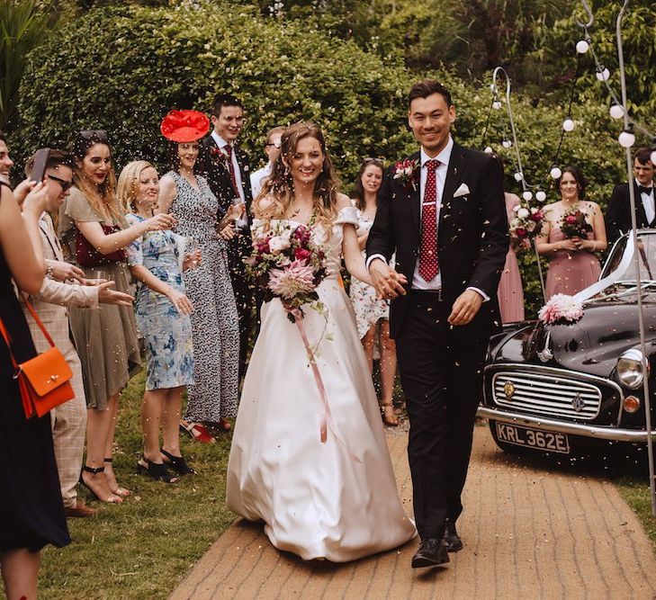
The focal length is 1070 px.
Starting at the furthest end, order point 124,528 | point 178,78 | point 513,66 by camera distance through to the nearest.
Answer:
1. point 513,66
2. point 178,78
3. point 124,528

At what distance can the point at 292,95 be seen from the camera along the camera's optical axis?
11.7m

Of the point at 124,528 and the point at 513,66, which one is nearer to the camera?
the point at 124,528

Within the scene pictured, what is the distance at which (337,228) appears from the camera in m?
6.37

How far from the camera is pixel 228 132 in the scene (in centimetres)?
908

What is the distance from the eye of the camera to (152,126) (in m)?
11.6

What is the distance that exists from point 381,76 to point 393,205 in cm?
685

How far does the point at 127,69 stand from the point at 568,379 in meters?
6.59

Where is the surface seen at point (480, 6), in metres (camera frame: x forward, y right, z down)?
(25.11, 3.58, -6.86)

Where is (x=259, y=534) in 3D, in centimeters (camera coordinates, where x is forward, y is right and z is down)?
(620, -39, 136)

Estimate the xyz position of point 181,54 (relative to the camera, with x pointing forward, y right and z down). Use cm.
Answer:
(1182, -162, -271)

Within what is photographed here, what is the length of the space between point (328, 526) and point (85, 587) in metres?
1.23

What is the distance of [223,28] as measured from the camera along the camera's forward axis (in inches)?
475

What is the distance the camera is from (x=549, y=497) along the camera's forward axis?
707 centimetres

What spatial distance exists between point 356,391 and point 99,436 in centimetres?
199

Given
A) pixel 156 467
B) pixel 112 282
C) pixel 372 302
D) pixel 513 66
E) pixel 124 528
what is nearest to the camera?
pixel 112 282

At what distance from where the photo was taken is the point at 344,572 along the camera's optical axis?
5.46m

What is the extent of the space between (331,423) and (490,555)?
1107 mm

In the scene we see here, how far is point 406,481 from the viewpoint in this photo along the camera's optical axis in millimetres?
7645

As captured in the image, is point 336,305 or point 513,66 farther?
point 513,66

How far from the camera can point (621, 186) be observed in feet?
34.7

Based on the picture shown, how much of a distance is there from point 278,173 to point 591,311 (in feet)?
9.37

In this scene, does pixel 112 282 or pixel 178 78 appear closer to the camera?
pixel 112 282
